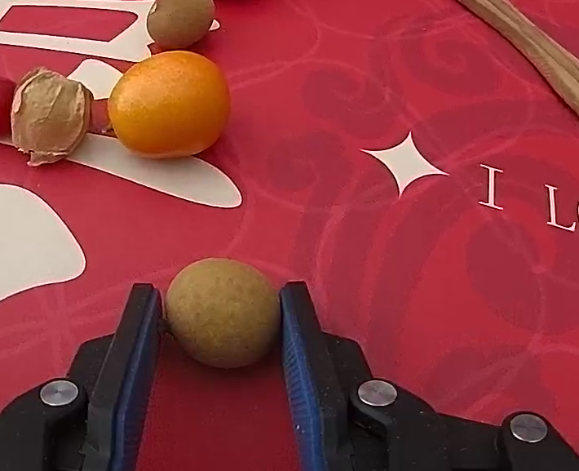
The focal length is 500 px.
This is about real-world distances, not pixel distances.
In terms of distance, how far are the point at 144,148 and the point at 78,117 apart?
0.024 meters

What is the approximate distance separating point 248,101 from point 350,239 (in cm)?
6.5

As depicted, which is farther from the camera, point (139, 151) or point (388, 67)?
point (388, 67)

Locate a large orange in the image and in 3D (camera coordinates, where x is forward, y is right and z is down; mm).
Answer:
[168,104], at (136, -34, -37)

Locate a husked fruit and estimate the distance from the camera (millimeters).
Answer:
(52,117), 138 millimeters

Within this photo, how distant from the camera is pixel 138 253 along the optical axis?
0.454ft

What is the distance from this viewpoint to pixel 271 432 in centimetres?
11.7

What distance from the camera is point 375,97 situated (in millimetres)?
183

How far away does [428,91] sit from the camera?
188mm

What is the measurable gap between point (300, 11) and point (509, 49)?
102 millimetres

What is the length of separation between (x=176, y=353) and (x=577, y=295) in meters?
0.124

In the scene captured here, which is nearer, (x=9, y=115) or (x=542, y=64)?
(x=9, y=115)

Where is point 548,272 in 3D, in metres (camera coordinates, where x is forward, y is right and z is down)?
(0.148, 0.084, 0.014)

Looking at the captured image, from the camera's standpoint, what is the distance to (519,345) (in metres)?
0.134

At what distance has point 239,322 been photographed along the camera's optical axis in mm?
108

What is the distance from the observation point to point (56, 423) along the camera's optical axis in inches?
2.72

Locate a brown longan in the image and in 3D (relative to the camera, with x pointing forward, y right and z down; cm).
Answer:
(223, 322), at (10.7, -1.4, 1.9)

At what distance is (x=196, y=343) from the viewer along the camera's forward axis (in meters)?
0.110

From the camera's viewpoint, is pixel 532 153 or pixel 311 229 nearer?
pixel 311 229

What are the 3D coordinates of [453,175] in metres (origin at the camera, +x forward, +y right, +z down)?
(0.166, 0.057, -0.019)
